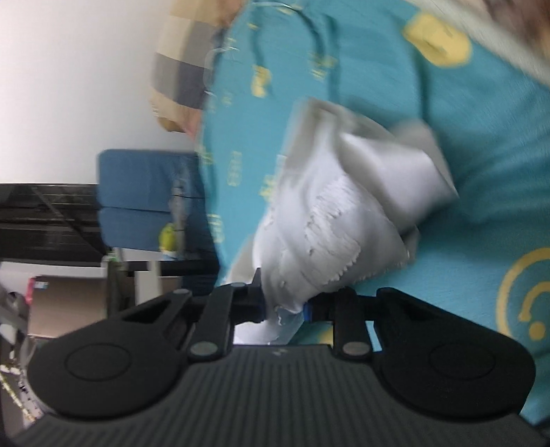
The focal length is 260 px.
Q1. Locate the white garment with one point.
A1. (347, 212)

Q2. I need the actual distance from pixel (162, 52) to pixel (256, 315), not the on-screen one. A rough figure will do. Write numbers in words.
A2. forty-five inches

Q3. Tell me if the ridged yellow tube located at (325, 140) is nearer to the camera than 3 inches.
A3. not in the image

